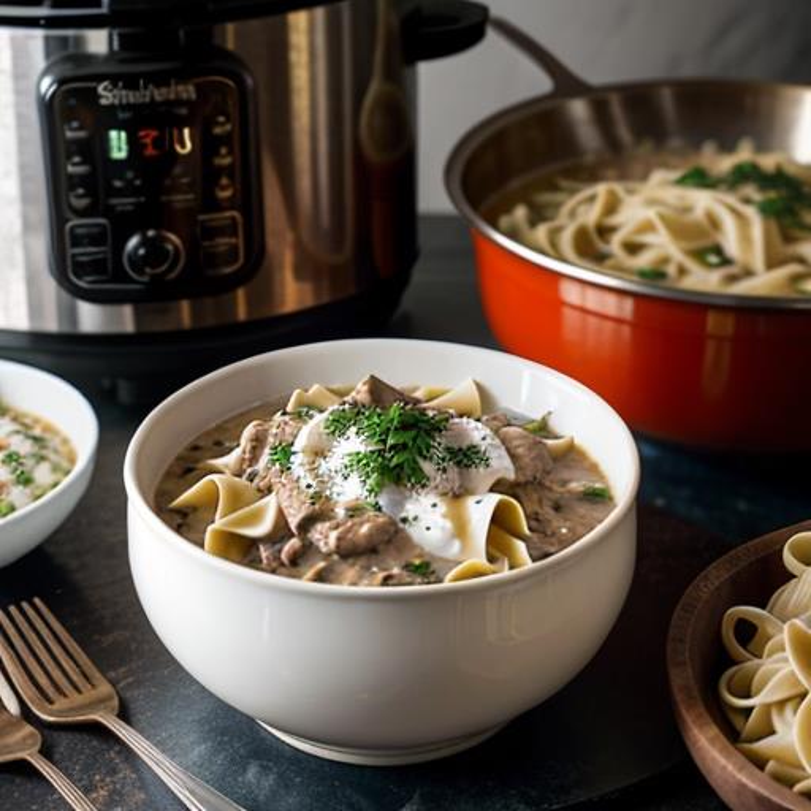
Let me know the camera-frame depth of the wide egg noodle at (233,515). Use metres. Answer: ~0.744 metres
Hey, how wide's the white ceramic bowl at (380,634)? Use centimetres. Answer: ~14.9 centimetres
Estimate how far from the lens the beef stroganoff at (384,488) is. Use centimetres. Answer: ~74.1 centimetres
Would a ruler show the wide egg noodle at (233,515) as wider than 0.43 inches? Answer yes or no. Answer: yes
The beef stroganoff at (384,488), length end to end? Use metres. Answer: ~0.142 metres
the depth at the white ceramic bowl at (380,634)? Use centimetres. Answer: ~69.6 centimetres
